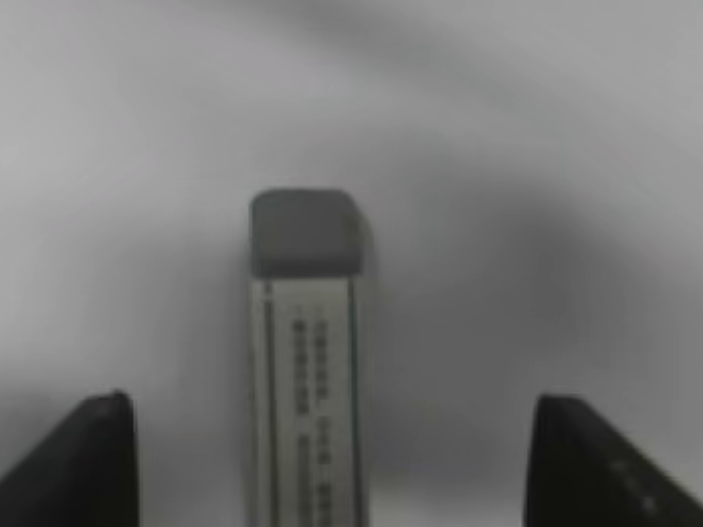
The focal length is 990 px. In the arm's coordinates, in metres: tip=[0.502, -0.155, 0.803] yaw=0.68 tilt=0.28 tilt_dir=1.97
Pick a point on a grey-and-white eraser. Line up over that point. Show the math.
Grey-and-white eraser: at (306, 233)
Going straight down, the gripper lands at: (317, 436)
Error right in the picture ≈ -0.001 m
Error up in the picture ≈ 0.029 m
Picture right, in the arm's axes = (cos(yaw), sin(yaw)) = (cos(0.68), sin(0.68)) = (0.778, 0.629)
Picture up, in the arm's axes = (-sin(yaw), cos(yaw)) = (-0.629, 0.778)
Move = error right × picture right + error up × picture up = -0.001 × (0.778, 0.629) + 0.029 × (-0.629, 0.778) = (-0.019, 0.022) m
New position = tip + move = (0.502, -0.155) + (-0.019, 0.022) = (0.483, -0.133) m
Length of the move = √((-0.019)² + 0.022²) = 0.029 m
Already lined up (within 0.02 m)? 0.029 ≥ 0.02, so no
